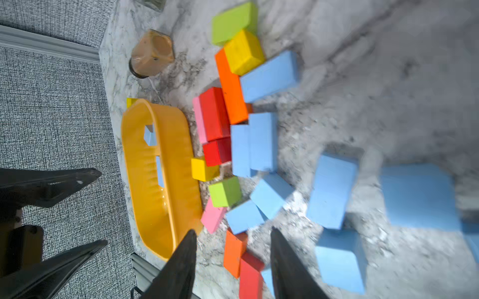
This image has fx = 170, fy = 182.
> Relative to the blue brick at (340,251), is a rightward gripper move in the camera view a move away from or toward it?
Toward.
> If the two objects switched spots, which would shift right in the camera's view, the blue brick at (340,251) or the green block at (237,19)?
The green block.
